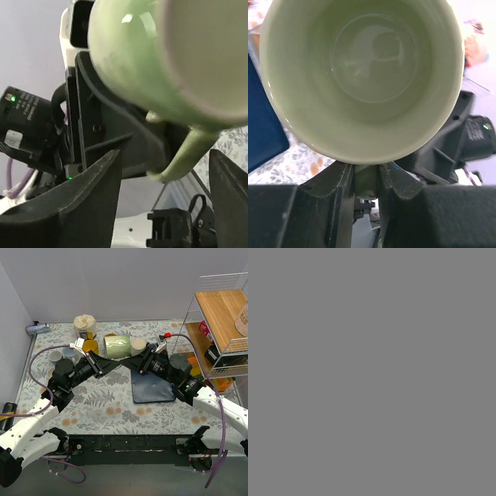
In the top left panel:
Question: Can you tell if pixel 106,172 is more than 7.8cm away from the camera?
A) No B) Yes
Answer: B

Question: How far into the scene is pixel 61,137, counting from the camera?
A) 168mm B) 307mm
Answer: B

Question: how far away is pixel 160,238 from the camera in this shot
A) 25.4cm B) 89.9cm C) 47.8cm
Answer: C

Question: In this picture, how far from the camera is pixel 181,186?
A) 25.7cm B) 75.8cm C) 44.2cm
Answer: B

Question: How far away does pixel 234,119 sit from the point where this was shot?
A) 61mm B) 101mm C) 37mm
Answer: B

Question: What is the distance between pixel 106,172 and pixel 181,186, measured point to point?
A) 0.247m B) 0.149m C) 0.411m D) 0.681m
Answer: D

